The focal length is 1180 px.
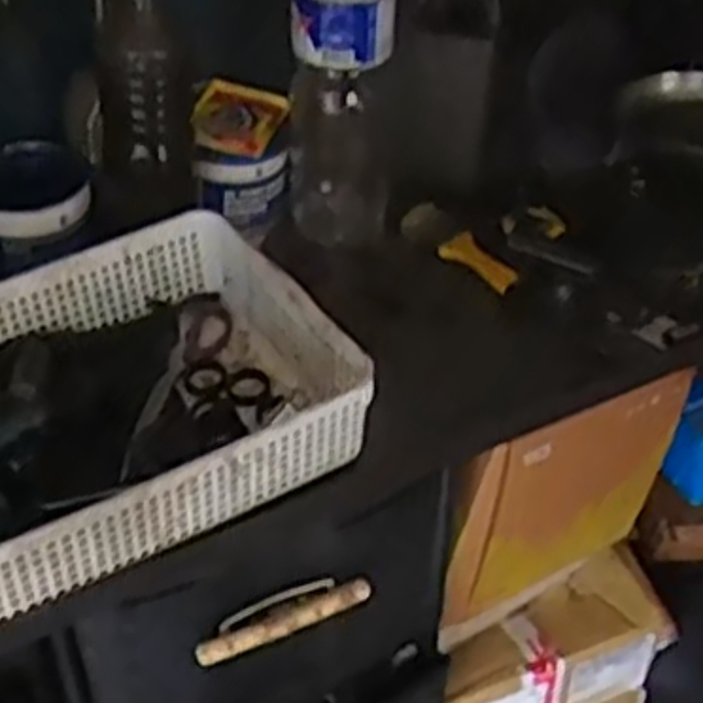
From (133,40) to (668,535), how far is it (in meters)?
0.80

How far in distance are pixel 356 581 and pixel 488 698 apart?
0.37 m

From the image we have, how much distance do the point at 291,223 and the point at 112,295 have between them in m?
0.21

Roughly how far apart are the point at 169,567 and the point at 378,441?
178 mm

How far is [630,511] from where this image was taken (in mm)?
1267

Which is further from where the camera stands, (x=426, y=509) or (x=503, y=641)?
(x=503, y=641)

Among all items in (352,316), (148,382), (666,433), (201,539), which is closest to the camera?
(201,539)

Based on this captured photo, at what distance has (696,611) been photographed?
136.9cm

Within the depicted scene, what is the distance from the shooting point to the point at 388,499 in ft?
2.82

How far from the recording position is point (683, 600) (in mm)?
1379

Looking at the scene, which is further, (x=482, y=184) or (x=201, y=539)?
(x=482, y=184)

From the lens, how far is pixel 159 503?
0.74 meters

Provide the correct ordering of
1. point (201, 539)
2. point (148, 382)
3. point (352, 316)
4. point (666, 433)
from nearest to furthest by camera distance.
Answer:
point (201, 539)
point (148, 382)
point (352, 316)
point (666, 433)

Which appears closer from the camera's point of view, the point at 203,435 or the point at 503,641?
the point at 203,435

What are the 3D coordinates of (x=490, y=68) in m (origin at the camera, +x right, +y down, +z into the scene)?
(0.122, -0.249, 1.040)

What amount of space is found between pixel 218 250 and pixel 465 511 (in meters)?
0.30

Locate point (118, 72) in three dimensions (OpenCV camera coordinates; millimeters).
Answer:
(-176, -209, 878)

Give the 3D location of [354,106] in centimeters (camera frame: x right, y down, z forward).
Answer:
(0.2, -20.6, 99.0)

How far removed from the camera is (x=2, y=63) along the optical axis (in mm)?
948

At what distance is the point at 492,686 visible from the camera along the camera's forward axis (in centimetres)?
120.4

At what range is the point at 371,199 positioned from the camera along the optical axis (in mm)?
1108

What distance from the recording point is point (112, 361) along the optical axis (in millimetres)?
909

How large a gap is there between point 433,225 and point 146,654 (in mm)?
451
